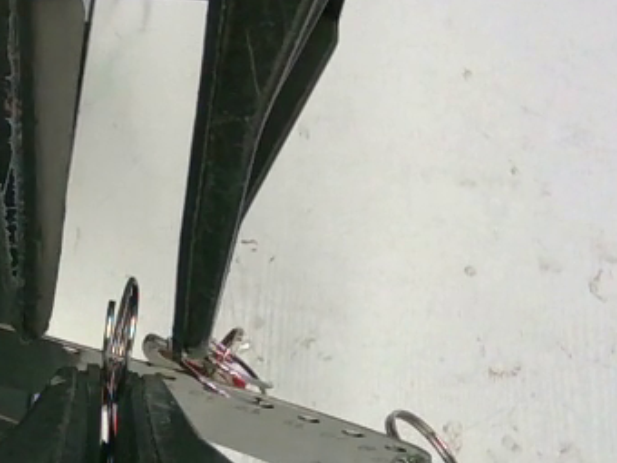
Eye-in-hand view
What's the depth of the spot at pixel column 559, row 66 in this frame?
I'd estimate 0.57 metres.
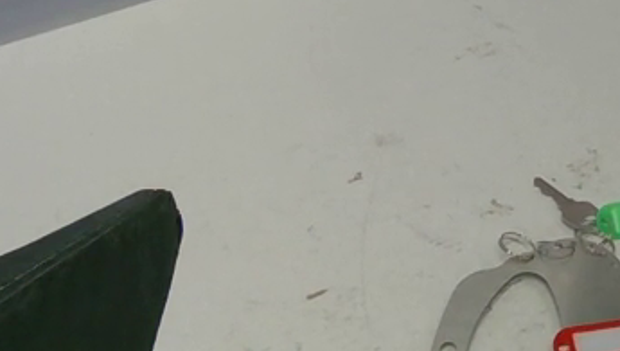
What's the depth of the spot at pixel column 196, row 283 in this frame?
I'd estimate 0.49 metres.
